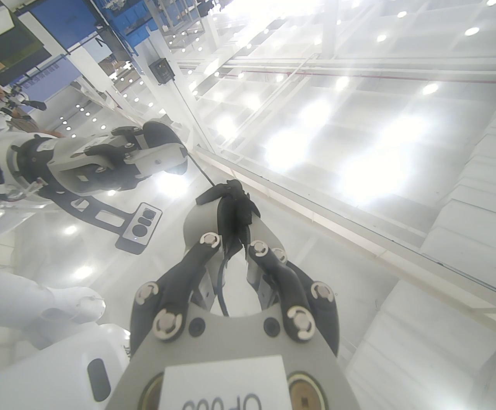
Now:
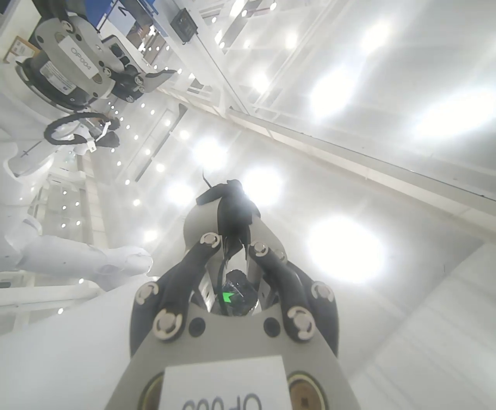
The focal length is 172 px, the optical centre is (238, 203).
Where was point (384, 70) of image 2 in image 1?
[321, 139]
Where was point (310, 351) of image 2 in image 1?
on the gripper
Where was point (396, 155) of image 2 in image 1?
[333, 203]
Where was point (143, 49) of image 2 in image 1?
[115, 77]
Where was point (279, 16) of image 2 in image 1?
[246, 83]
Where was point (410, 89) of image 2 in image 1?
[339, 155]
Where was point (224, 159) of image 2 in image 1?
[186, 191]
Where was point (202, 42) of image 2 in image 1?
[177, 87]
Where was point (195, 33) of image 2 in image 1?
[172, 79]
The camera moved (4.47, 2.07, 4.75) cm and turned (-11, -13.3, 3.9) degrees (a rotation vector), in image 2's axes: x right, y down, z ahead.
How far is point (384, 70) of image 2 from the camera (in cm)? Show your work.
Match in image 1: (321, 139)
Lens distortion: small
Corrected for the turn = (321, 139) rotated by (11, 13.3, -3.9) degrees = (384, 74)
Shift in y = 74 - 70 = 4 px, too small to triangulate
Depth by eye ≈ 316.7 cm
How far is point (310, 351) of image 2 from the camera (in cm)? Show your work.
Match in image 1: it moves with the camera, so can't triangulate
Depth by eye ≈ 5.6 cm
